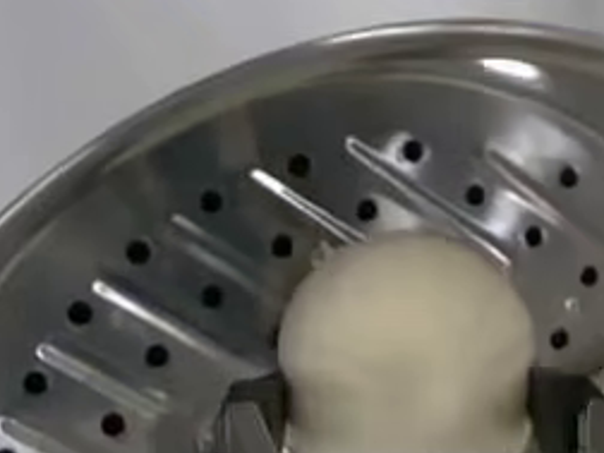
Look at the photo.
Q: What depth does the camera see the steamed baozi at <401, 336> at (m)? Format: JSON
A: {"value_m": 0.222}
Q: How long would a straight line from the steamed baozi at <401, 336> to the point at <442, 68> be (m)? Format: JSON
A: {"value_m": 0.080}
Q: Now find how far the point at <526, 200> is from the point at <77, 104>. Give it in m. Format: JSON
A: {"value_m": 0.214}
Q: Quick one: depth of the point at <408, 180> (m)? Format: JSON
A: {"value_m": 0.239}
Q: Is the point at <188, 178> in excess of 0.13 meters from the lens? Format: JSON
A: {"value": true}
Q: Which object, the point at <442, 68> or the point at <77, 104>, has more distance to the camera? Format: JSON
A: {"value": "point at <77, 104>"}
Q: So is the point at <442, 133> further from the camera than 0.1 meters, would you say? Format: JSON
A: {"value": true}
Q: How far is the point at <442, 133> from the point at <188, 178> (m)? Format: JSON
A: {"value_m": 0.077}
